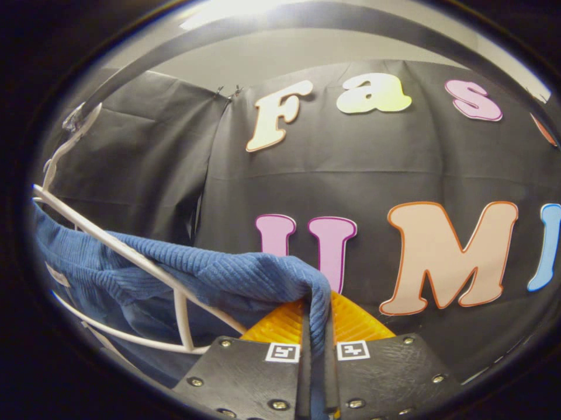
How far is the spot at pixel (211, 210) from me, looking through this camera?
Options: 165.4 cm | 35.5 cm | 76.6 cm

76.6 cm

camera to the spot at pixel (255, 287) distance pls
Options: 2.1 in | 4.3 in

4.3 in

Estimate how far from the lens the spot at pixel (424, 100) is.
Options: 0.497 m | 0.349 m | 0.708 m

0.349 m

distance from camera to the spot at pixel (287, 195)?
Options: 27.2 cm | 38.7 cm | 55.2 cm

55.2 cm

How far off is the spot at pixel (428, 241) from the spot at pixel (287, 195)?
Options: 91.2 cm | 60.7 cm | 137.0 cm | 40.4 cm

40.4 cm

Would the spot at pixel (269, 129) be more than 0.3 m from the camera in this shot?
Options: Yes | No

Yes

